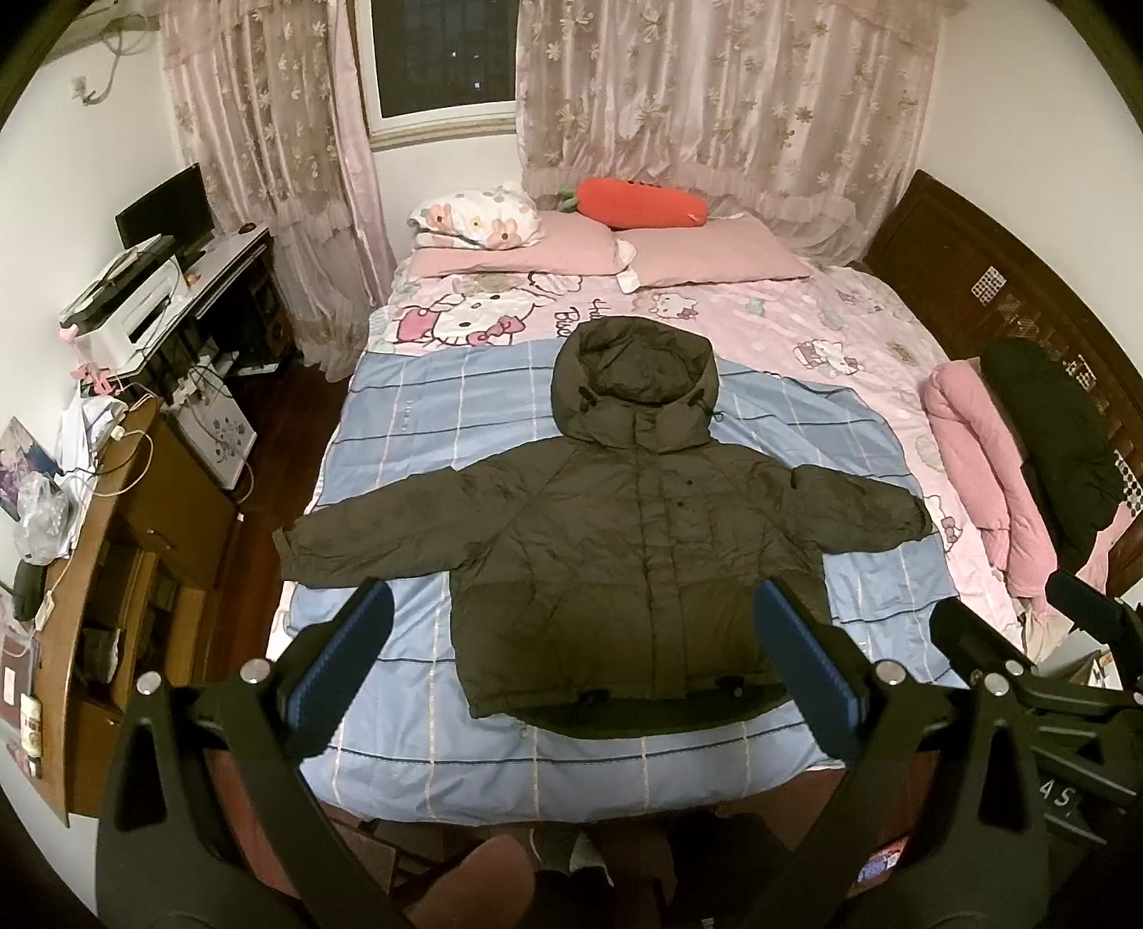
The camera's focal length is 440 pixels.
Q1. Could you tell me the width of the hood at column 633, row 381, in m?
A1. Best guess: 0.326 m.

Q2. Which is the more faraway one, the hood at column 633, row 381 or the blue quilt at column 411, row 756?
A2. I'd go with the hood.

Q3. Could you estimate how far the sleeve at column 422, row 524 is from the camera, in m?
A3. Around 0.698 m.

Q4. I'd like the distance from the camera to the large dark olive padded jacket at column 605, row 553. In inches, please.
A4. The depth is 27.3 in.

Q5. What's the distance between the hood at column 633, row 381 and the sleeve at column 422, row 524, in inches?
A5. roughly 18.9 in

